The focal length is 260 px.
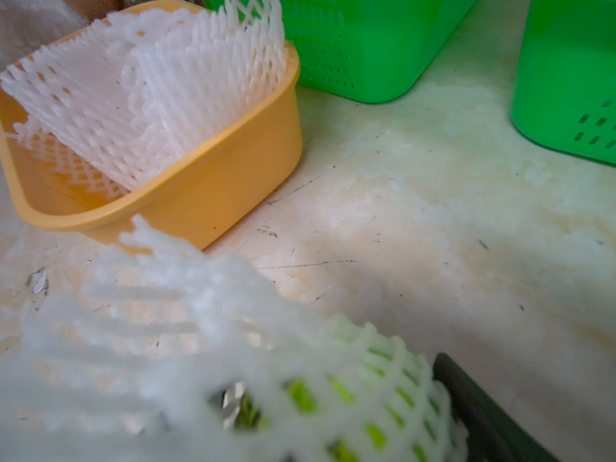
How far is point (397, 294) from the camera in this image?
13.7 centimetres

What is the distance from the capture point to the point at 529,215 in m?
0.144

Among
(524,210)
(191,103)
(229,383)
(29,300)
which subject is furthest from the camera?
(29,300)

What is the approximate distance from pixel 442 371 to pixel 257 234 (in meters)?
0.125

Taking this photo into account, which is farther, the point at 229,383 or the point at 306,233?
the point at 306,233

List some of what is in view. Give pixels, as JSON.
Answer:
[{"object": "netted fruit", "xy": [351, 392]}]

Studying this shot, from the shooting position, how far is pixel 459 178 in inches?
6.54

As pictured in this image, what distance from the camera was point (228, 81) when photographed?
0.123 m

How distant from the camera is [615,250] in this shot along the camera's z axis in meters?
0.125

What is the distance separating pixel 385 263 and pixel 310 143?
112 mm

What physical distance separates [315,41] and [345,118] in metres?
0.056

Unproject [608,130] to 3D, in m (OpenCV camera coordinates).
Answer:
(0.165, -0.052, 0.131)

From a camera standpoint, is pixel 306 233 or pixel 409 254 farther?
pixel 306 233

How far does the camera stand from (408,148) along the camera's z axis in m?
0.187

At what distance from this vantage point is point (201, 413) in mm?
71

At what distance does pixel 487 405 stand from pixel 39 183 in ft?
0.716

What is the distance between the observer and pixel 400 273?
14.2cm

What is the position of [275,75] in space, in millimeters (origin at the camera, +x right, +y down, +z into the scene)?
(-16, -76, 136)
